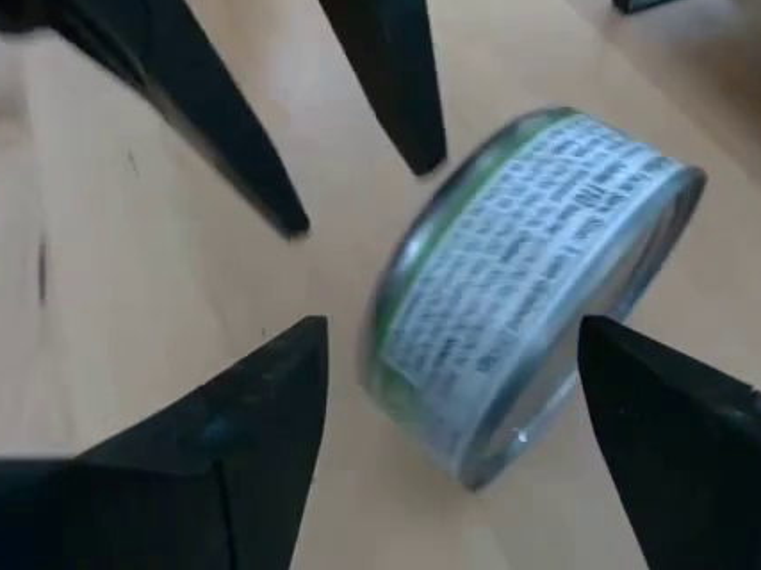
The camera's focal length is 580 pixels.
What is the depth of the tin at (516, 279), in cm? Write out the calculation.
True size ≈ 3.9 cm
Opposite edges: (421, 212), (578, 324)
Size in the image = √((578 − 421)² + (324 − 212)²) = 193 px
Distance = focal length × true size / size in the image = 580 × 3.9 / 193 = 11.7 cm
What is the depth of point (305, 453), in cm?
8.7
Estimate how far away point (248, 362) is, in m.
0.083
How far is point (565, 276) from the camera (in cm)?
11.1
